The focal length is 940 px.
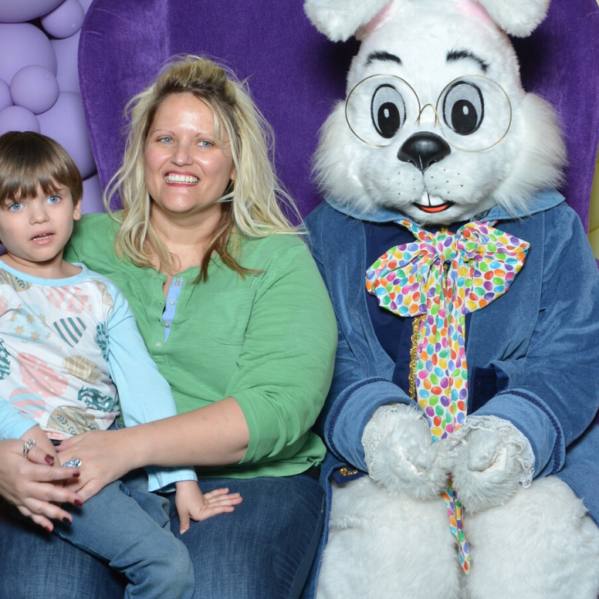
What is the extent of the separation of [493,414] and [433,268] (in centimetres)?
30

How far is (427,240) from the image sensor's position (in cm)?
167

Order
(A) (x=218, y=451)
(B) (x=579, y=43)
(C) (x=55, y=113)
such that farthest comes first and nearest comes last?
(C) (x=55, y=113)
(B) (x=579, y=43)
(A) (x=218, y=451)

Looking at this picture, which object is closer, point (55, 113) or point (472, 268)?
point (472, 268)

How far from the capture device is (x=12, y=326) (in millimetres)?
1453

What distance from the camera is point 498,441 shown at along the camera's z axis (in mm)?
1439

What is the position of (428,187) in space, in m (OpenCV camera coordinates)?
(0.22, -0.19, 1.59)

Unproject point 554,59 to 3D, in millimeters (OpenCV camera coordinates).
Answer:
(518, -488, 1900)

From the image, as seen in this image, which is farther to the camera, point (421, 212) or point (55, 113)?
point (55, 113)

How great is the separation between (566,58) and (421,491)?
0.95 meters

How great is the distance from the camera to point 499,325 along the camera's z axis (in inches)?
65.2

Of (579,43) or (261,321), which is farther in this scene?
(579,43)

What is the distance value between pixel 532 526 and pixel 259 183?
0.76 meters

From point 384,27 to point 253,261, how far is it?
0.49 meters

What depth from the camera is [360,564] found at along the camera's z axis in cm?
147

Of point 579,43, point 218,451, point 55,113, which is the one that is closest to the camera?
point 218,451

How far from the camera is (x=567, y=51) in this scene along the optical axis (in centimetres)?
189

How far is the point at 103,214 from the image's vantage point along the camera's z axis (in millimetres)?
1804

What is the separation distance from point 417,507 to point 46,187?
0.77 metres

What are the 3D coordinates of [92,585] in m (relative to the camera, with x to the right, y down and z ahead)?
(-0.30, 0.41, 1.37)

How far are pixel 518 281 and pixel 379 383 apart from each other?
310 mm

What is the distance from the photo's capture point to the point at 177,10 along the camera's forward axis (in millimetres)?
2002

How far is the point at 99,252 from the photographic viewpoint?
5.57 ft
